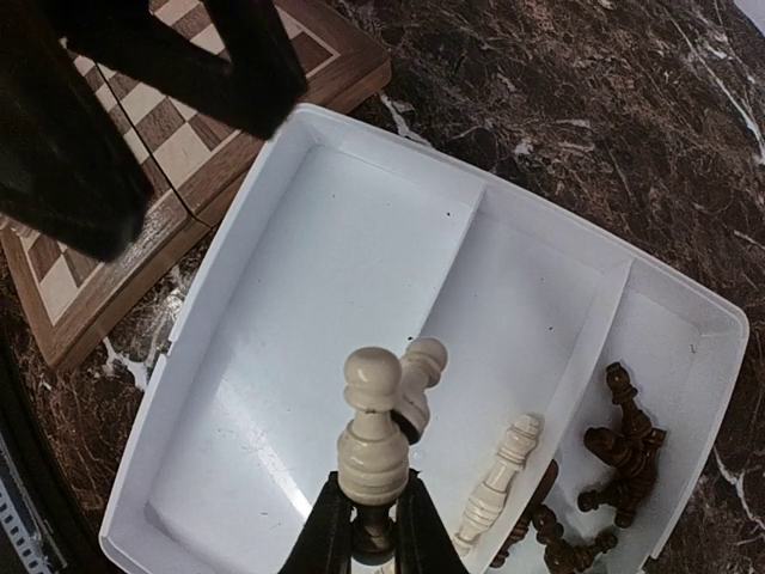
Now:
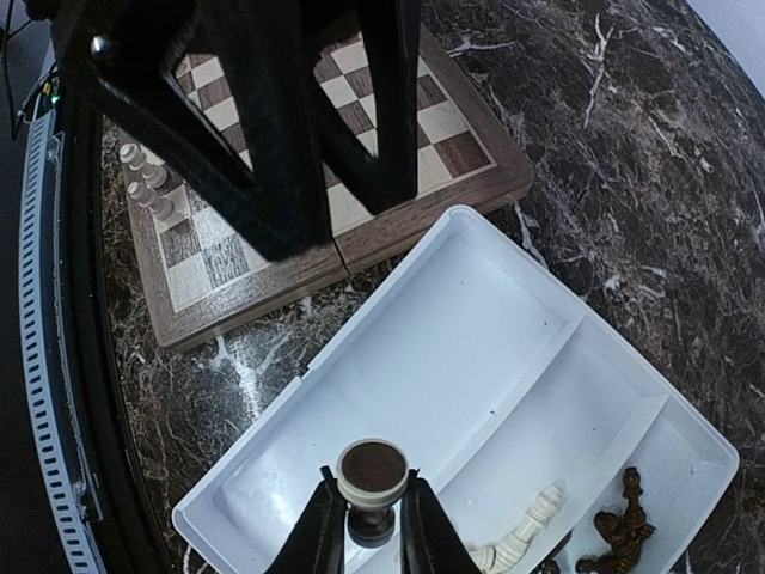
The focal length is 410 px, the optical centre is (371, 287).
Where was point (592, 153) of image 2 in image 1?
[462, 18]
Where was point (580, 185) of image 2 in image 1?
[455, 54]
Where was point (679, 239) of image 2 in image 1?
[595, 83]
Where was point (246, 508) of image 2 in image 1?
[179, 519]
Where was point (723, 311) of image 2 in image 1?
[675, 152]
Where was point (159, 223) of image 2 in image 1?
[25, 240]
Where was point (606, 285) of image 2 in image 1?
[516, 151]
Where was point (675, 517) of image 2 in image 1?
[688, 411]
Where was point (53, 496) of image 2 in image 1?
[22, 555]
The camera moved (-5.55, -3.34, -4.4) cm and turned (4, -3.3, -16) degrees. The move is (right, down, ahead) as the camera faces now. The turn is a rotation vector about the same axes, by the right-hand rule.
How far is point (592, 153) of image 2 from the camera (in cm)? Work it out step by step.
Same point in image 1: (462, 18)
Lens distortion: too large to triangulate
Depth ~ 28.2 cm
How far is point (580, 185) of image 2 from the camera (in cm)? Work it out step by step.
Same point in image 1: (455, 54)
Lens distortion: too large to triangulate
Depth ~ 27.7 cm
